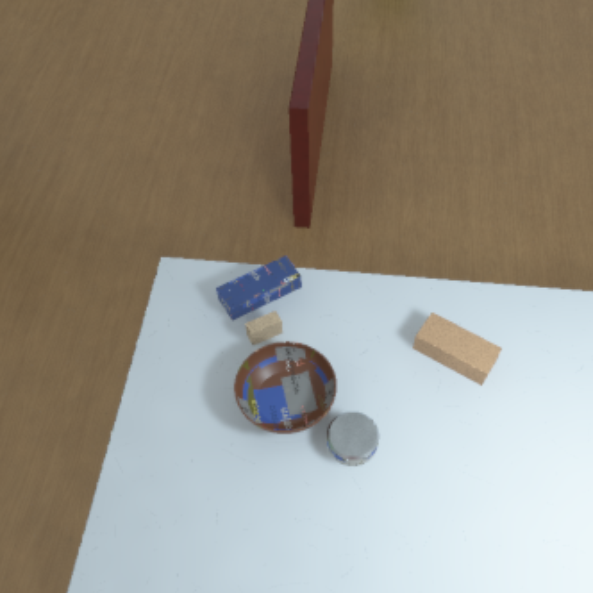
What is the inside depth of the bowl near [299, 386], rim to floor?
roughly 4 cm
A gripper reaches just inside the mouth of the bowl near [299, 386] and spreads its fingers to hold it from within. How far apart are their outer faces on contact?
roughly 16 cm
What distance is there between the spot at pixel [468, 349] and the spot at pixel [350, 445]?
roughly 27 cm
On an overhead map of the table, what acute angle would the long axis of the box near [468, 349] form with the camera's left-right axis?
roughly 34°
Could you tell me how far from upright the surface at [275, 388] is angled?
roughly 90°
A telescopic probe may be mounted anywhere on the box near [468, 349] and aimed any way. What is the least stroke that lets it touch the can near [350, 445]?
roughly 17 cm
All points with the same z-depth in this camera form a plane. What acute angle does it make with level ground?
roughly 36°
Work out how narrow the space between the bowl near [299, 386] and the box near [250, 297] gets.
roughly 11 cm
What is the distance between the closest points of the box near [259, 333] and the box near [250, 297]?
roughly 4 cm
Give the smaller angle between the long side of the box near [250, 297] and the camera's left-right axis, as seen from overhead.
roughly 30°
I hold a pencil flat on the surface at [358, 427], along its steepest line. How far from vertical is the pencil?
roughly 90°
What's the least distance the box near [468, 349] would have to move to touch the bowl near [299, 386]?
roughly 16 cm
